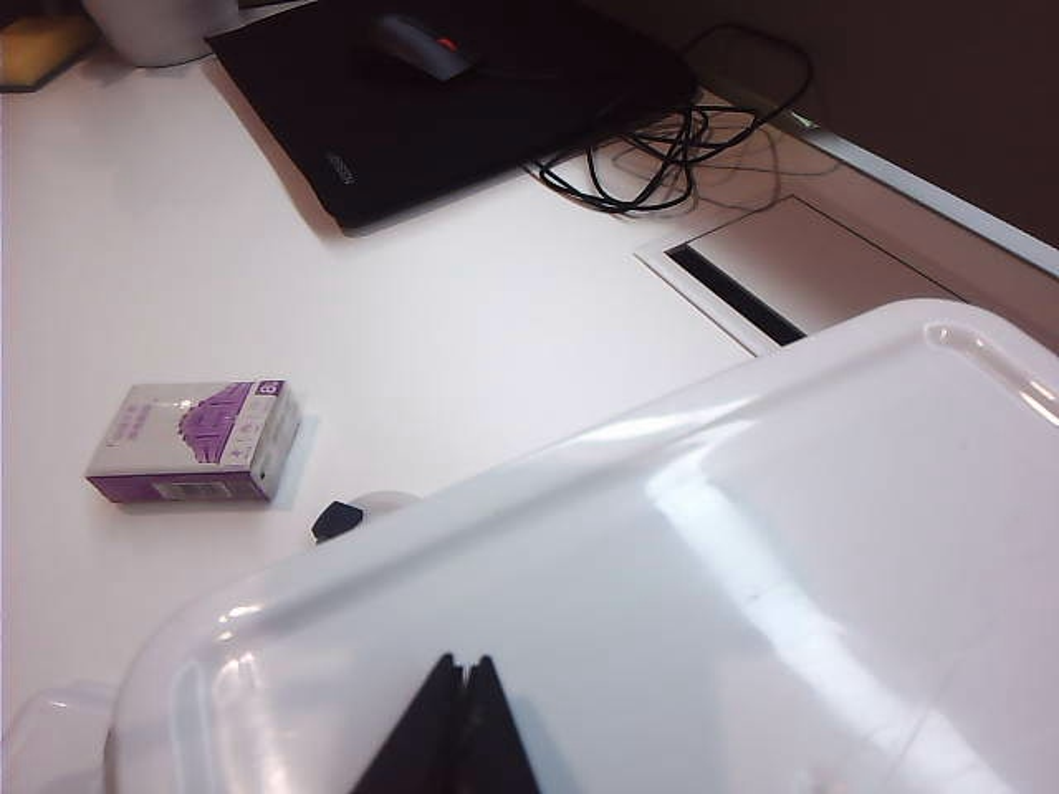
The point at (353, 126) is 1.0 in above the tabletop.
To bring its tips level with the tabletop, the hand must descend 6.9 in.
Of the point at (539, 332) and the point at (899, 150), the point at (539, 332) is lower.
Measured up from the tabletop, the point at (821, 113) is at 1.3 in.
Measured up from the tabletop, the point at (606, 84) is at 0.9 in.
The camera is 10.6 in above the tabletop.
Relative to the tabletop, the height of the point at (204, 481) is 0.7 in.
